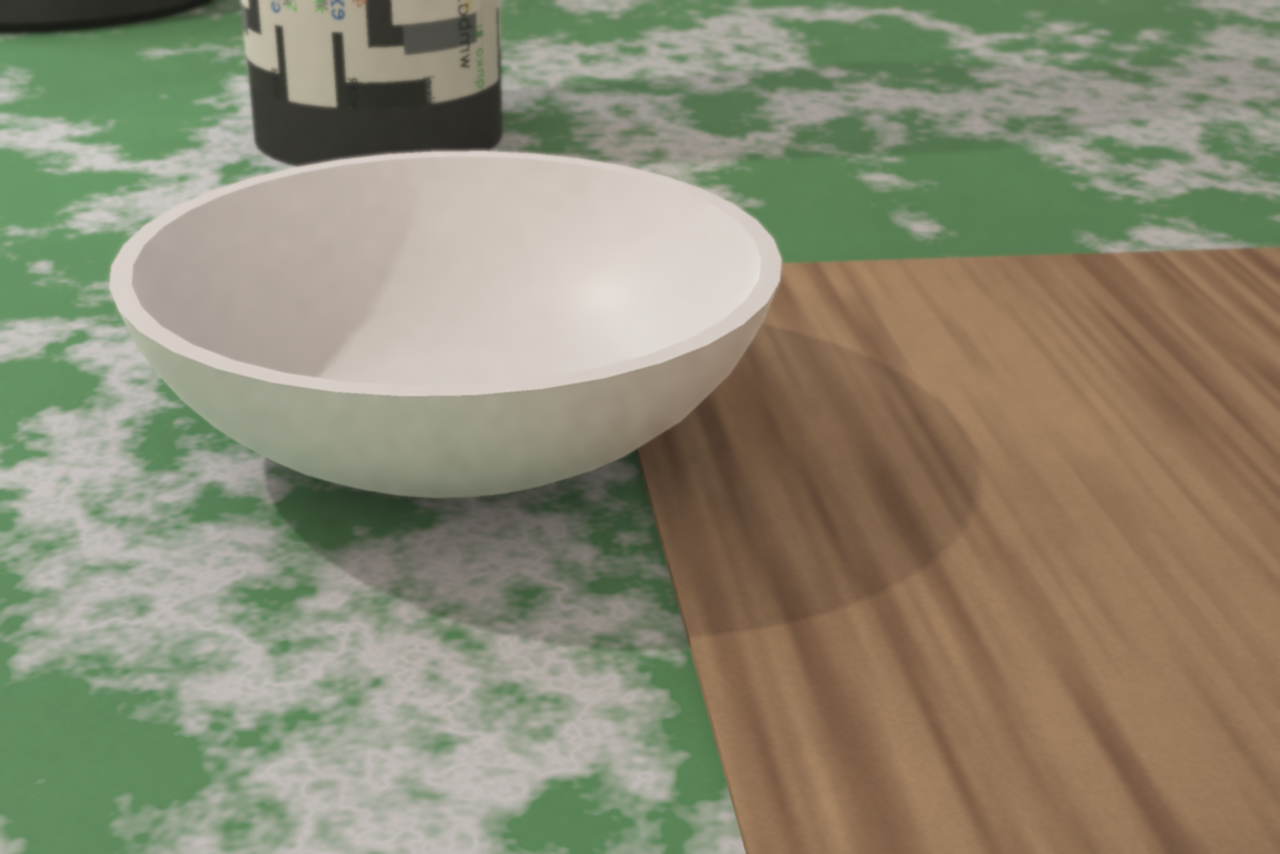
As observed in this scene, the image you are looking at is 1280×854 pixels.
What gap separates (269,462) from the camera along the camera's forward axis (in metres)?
0.249

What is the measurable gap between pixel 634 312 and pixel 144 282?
7.7cm

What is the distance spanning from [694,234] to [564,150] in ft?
0.413

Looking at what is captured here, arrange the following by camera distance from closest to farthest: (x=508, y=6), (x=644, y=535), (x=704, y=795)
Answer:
(x=704, y=795)
(x=644, y=535)
(x=508, y=6)

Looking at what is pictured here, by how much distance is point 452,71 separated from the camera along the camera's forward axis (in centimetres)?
36.6

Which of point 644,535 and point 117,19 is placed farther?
point 117,19

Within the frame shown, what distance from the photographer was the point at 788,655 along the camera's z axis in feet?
0.668

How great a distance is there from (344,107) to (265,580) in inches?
6.65

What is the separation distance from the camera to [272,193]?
0.892 feet

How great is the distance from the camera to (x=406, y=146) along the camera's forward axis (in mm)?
368

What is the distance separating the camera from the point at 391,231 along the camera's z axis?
0.928 feet

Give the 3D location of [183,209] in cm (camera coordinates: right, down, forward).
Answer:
(-7.1, -3.4, 25.8)

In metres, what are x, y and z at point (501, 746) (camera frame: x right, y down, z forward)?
(-0.016, 0.036, 0.189)

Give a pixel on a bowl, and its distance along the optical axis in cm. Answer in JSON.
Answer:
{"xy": [447, 314], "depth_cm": 28.0}

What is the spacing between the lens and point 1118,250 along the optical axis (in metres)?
0.334

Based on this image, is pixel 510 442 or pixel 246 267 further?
pixel 246 267

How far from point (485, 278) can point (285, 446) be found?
7.7cm

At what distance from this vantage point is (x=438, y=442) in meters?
0.207
